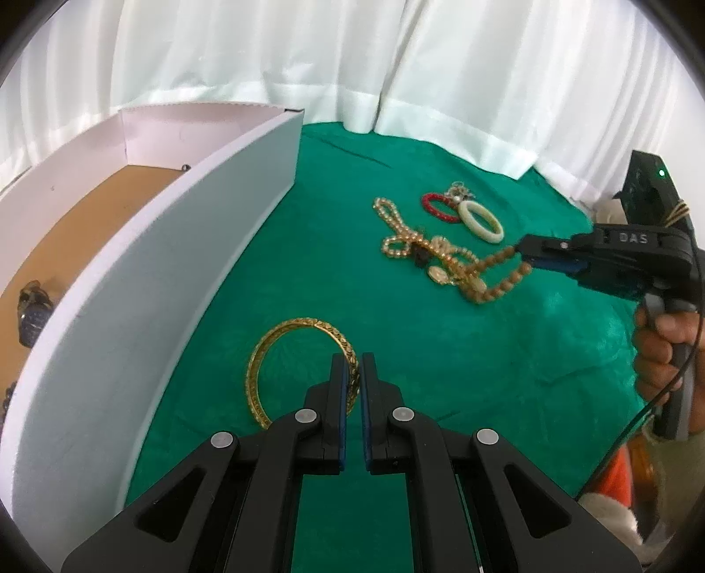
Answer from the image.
point (566, 240) camera distance - 0.142 m
point (231, 323) depth estimate - 0.178 m
depth reading for point (364, 324) - 0.203 m
distance from point (364, 324) to point (155, 130) - 0.369 m
depth reading for point (264, 228) - 0.248 m
